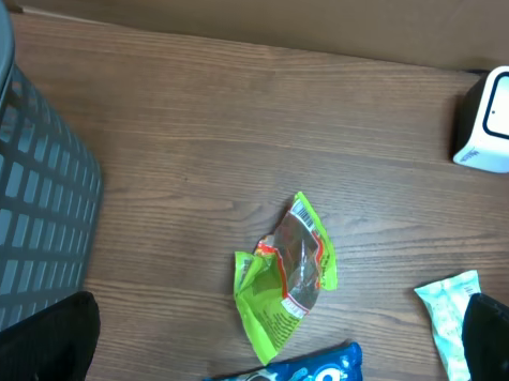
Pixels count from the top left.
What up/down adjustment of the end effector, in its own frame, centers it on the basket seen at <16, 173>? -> down 3.5 cm
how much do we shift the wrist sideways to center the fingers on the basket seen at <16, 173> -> left 20.3 cm
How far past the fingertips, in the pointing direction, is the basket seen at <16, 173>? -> about 17.5 cm
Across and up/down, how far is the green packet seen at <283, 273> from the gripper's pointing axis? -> right 0.7 cm, down 19.5 cm
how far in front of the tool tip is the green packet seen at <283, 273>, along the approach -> about 25.2 cm
